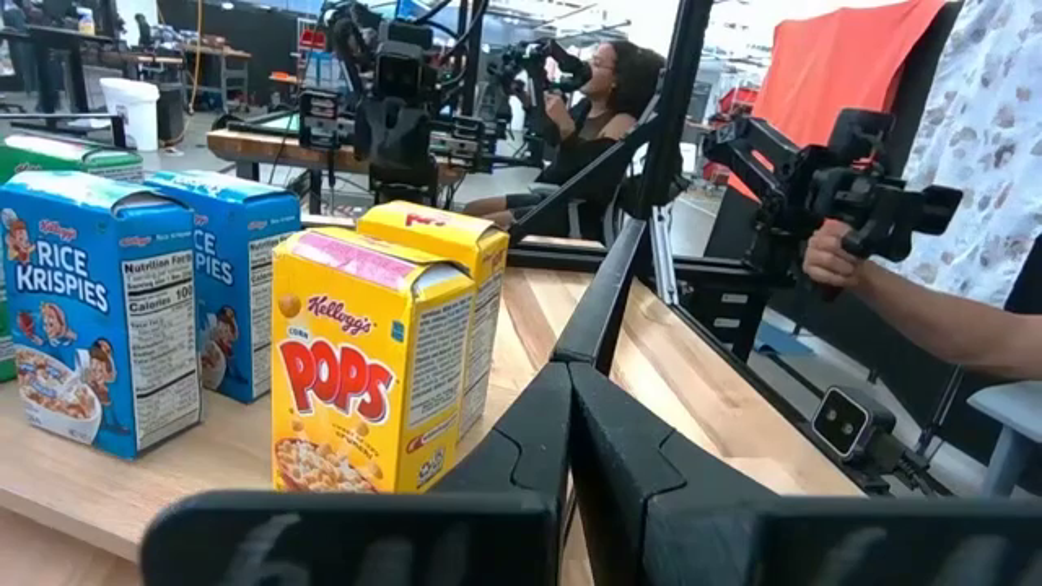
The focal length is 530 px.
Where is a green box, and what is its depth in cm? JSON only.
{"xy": [30, 153], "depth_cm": 32.4}
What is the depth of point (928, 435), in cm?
227.8
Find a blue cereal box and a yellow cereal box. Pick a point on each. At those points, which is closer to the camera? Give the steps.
Blue cereal box: pixel (100, 271), depth ≈ 23.0 cm
Yellow cereal box: pixel (375, 298), depth ≈ 19.6 cm
Comparison: 19.6 < 23.0
Closer: yellow cereal box
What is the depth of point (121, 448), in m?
0.255
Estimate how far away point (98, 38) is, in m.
3.997
